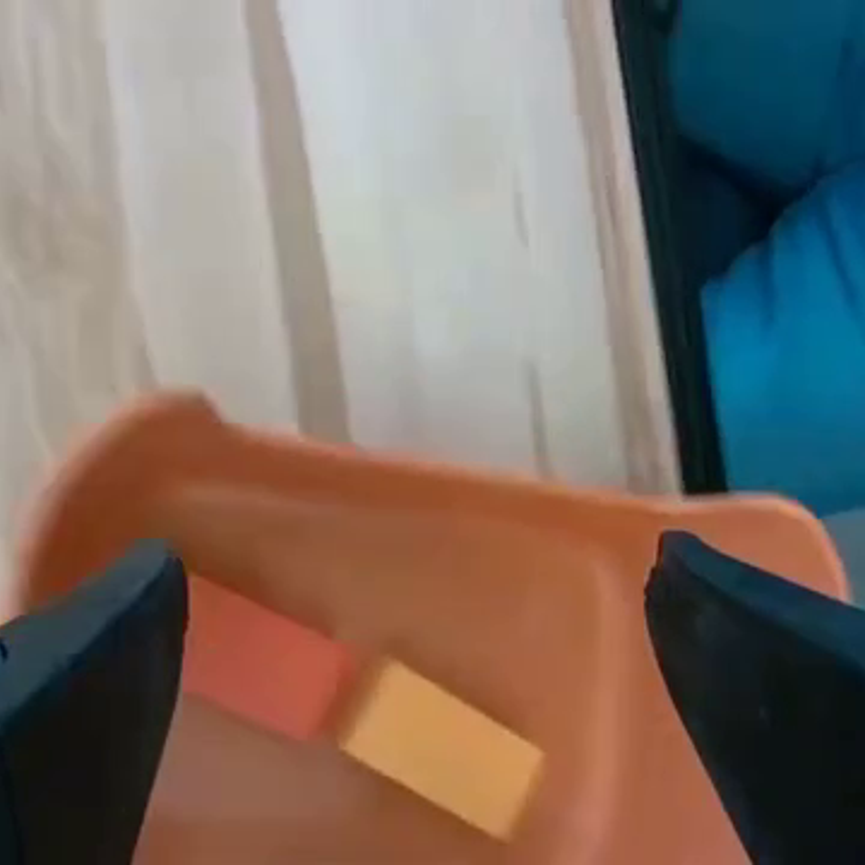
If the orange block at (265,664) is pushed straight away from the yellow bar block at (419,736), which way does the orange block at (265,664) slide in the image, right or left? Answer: Left
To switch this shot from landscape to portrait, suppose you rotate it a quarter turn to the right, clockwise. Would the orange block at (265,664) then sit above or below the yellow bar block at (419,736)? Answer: Above
